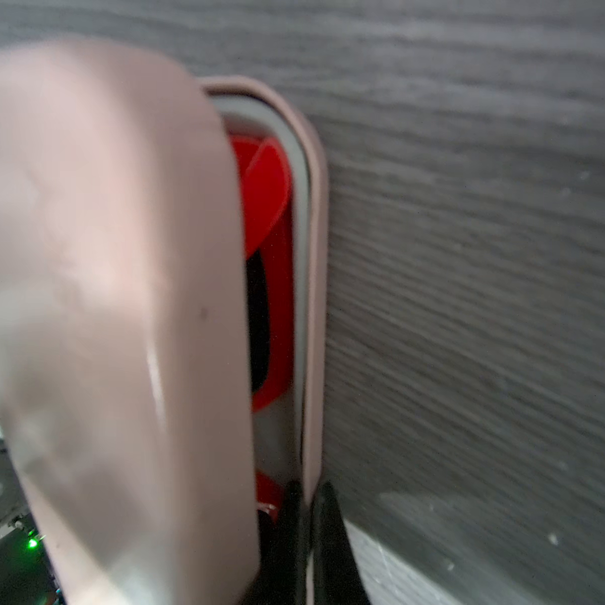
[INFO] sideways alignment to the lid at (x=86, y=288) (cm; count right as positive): -3.5
